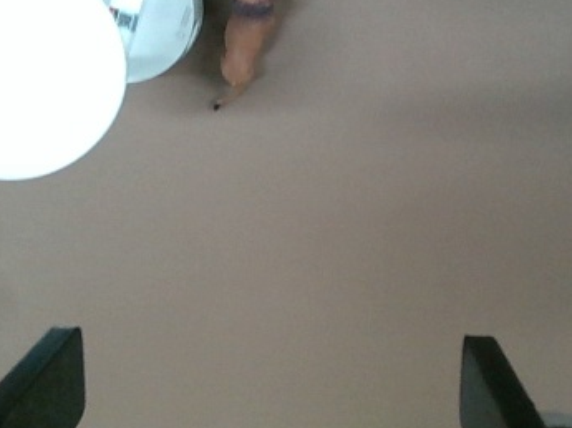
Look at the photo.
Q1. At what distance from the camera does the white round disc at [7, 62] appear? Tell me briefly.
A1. Estimated at 33.2 cm.

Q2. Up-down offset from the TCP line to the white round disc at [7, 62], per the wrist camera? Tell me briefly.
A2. 8.1 cm up.

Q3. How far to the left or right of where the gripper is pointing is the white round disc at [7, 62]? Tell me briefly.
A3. Should be 14.9 cm left.

